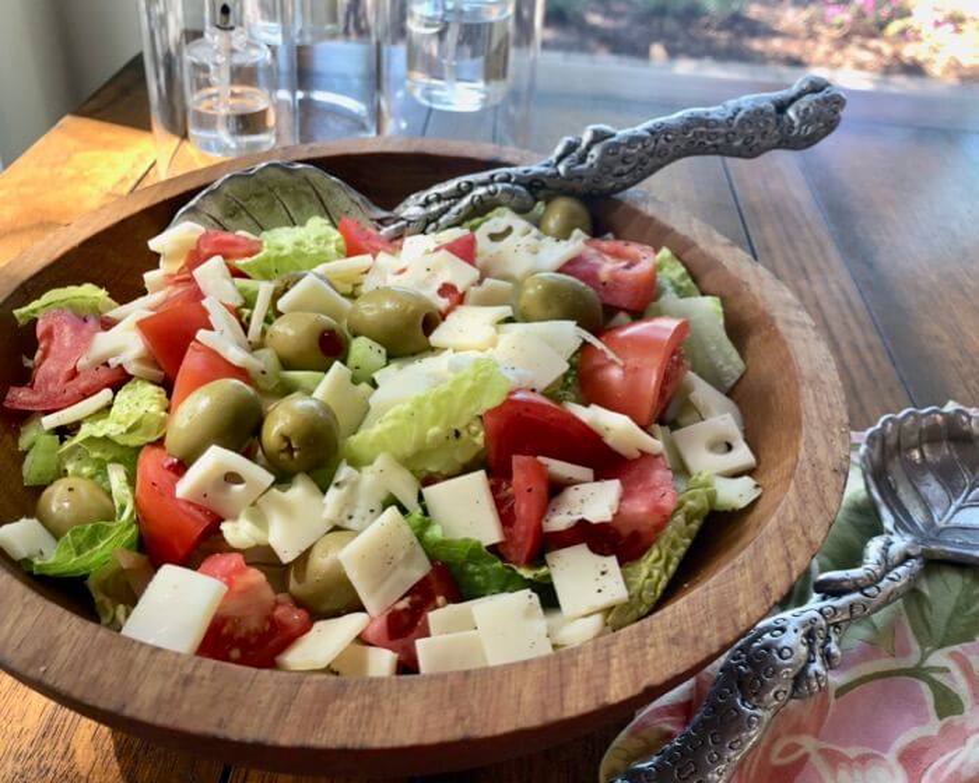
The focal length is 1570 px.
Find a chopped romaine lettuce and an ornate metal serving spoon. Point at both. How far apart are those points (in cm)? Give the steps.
Chopped romaine lettuce: pixel (434, 424), depth ~ 46.3 cm
Ornate metal serving spoon: pixel (533, 182), depth ~ 57.2 cm
Difference in the image plane ~ 9.2 cm
Depth difference = 57.2 - 46.3 = 10.9 cm
Total distance = sqrt(difference in the image plane**2 + depth difference**2) = sqrt(9.2**2 + 10.9**2) = 14.3 cm
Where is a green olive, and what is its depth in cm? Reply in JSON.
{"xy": [395, 319], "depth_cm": 50.0}
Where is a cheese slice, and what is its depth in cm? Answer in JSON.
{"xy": [383, 561], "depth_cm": 43.6}
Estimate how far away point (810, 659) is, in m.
0.445
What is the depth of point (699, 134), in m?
0.566
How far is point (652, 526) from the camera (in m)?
0.461
